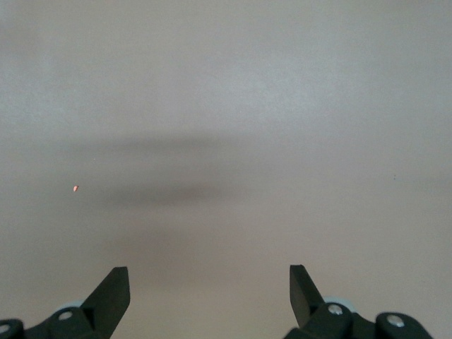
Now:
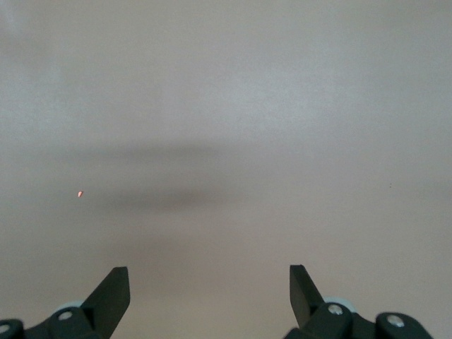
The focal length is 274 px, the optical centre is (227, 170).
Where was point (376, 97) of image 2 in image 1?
[380, 86]
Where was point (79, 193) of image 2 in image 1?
[74, 188]
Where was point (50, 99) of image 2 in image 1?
[42, 90]
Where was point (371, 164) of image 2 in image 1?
[374, 155]
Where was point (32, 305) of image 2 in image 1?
[31, 301]
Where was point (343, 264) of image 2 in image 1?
[345, 257]
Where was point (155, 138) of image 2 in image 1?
[152, 130]
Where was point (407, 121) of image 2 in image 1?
[413, 110]
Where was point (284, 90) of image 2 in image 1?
[285, 78]
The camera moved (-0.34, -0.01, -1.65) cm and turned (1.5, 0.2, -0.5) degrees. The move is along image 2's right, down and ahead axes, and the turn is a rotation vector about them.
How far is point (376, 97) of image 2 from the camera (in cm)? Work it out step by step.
Match in image 1: (380, 86)
Lens distortion: small
Without the rotation = (380, 86) rotated by (-1.5, -0.2, 0.5) degrees = (378, 95)
Parallax in x = 378 - 376 = 2 px, too small to triangulate
Depth ~ 53.4 cm
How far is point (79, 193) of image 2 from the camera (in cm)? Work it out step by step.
Match in image 1: (74, 188)
Lens distortion: small
Without the rotation = (74, 188) rotated by (-1.5, -0.2, 0.5) degrees = (72, 194)
Parallax in x = 72 - 79 = -7 px, too small to triangulate
Depth ~ 57.8 cm
